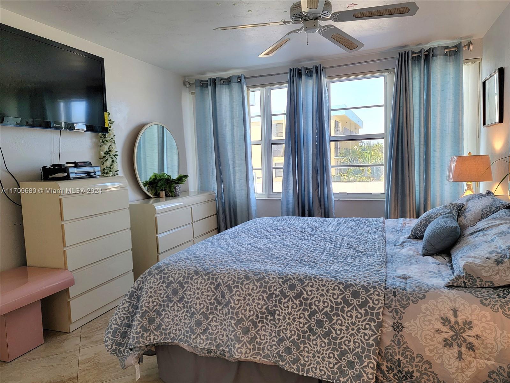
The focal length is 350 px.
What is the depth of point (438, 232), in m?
2.206
